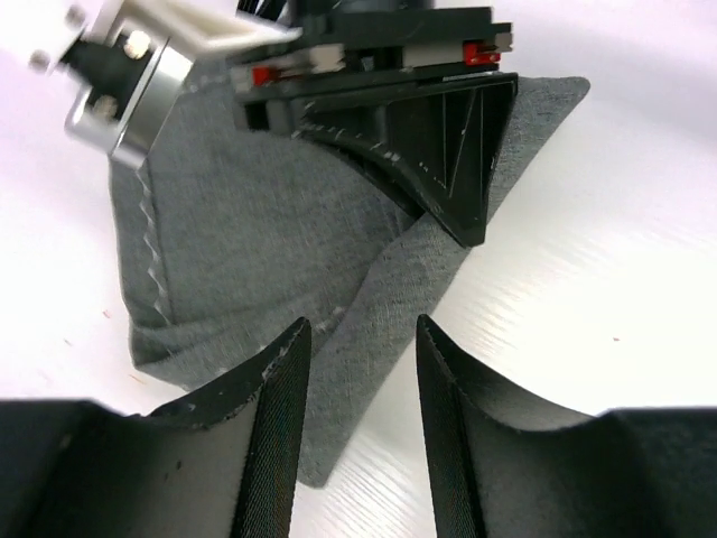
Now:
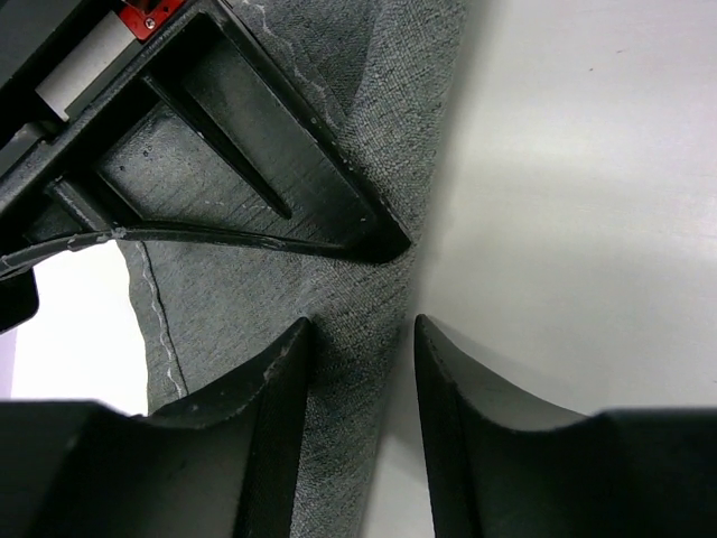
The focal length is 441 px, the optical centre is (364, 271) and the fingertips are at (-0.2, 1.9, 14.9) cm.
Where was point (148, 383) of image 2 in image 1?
[121, 274]
